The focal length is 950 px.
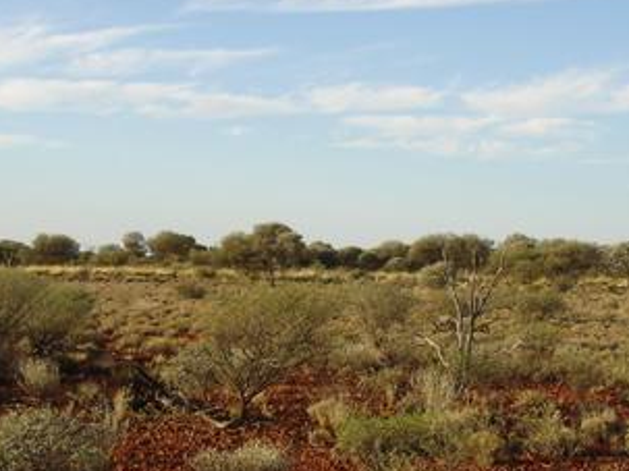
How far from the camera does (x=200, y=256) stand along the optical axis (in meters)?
65.5

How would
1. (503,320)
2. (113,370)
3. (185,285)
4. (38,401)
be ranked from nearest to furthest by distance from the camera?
(38,401)
(113,370)
(503,320)
(185,285)

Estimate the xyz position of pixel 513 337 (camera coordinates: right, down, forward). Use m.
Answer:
(4.56, 2.33, 21.38)

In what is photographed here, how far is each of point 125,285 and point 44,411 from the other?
3676cm

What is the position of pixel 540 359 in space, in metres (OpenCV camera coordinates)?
(4.70, 2.59, 19.34)

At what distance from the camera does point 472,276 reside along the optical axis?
51.0ft

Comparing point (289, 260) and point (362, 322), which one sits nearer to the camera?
point (362, 322)

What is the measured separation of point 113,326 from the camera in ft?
91.4

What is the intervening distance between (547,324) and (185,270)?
3910 centimetres

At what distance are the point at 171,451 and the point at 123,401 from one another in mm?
2531

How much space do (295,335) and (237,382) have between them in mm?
1244

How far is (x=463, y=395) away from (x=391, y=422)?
427 centimetres

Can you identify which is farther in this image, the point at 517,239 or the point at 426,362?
the point at 517,239

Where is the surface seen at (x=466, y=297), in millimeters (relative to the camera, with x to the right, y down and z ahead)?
(4296, 1775, 26606)

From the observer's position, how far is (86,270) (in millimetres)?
63036

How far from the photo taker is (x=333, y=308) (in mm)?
17001

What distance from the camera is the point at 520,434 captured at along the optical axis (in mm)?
12861

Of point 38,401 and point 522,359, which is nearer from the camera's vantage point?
point 38,401

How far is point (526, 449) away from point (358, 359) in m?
7.87

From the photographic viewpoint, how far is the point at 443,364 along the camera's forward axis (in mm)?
17233

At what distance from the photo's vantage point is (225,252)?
199 feet

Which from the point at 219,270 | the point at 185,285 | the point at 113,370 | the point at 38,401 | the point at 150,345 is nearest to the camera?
the point at 38,401

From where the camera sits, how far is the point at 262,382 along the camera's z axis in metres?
14.9
